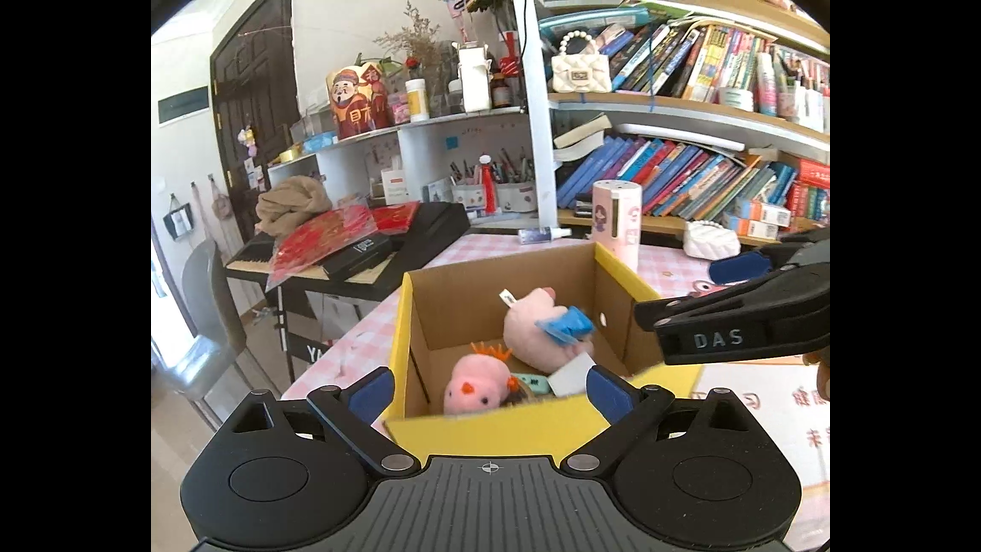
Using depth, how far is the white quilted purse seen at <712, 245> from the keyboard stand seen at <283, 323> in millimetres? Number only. 1440
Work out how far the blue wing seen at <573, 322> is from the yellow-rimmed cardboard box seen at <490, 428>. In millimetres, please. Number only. 155
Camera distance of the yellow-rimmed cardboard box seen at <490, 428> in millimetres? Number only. 182
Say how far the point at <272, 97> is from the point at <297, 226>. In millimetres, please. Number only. 987
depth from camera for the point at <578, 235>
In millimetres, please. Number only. 712
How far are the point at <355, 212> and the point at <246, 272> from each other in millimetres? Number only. 436
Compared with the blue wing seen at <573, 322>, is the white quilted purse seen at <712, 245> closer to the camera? no
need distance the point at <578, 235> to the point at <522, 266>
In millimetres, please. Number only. 398
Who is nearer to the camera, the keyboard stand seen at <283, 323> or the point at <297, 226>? point at <297, 226>
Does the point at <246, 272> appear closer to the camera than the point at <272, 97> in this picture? yes
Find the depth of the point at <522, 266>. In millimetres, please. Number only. 365
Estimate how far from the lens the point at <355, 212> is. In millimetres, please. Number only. 827
